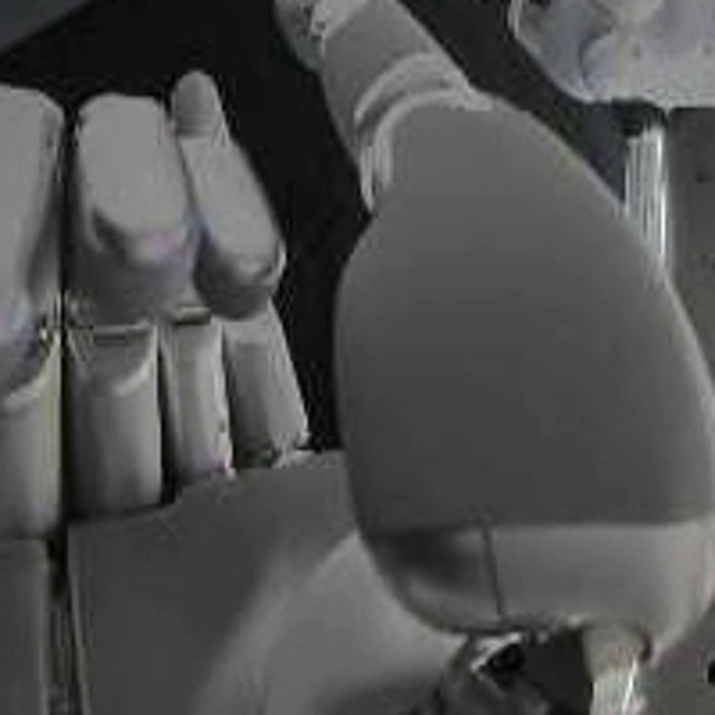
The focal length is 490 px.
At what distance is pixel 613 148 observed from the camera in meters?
2.352

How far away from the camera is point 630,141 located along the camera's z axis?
2.482 m

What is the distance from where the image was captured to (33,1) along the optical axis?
211 millimetres

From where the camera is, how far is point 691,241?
189.2 cm

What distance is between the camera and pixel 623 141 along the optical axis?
8.385 ft
